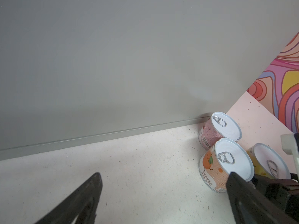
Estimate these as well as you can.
### how far do the fingers have to go forward to get to the orange can at column 225, row 161
Approximately 95 millimeters.

### What's the lateral misalignment of the orange can at column 225, row 161 relative to the jaws?
107 millimeters right.

### Which way should I jog the tool to line it up with the yellow can at column 267, row 161, left or right?
Right.

